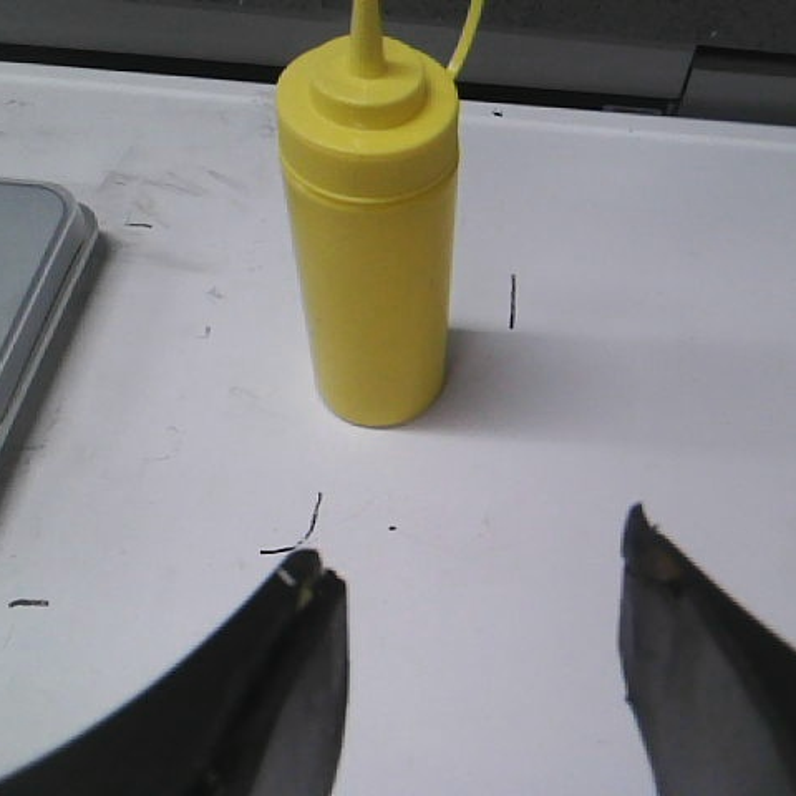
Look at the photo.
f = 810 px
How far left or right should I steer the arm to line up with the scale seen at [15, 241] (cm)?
Left by 21.5 centimeters

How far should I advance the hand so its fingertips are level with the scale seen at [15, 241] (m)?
0.285 meters

